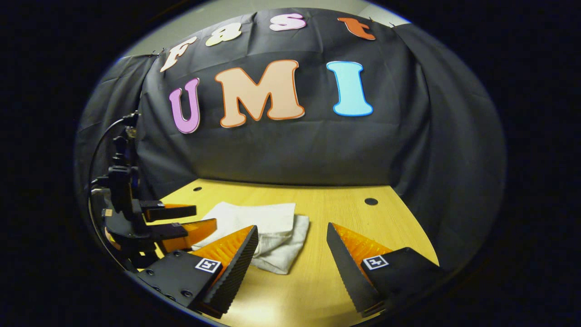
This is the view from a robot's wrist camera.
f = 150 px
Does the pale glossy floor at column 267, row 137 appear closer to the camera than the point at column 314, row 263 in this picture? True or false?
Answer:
Can't see any pale glossy floor.
Distance from the point at column 285, row 72 to the point at column 179, row 127? In cm, please. Just the number.
Answer:
65.7
Give a pixel on the table, and its distance along the optical axis in cm.
Answer:
column 363, row 226, 37.1 cm
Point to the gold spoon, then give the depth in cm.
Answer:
No gold spoon in this image.
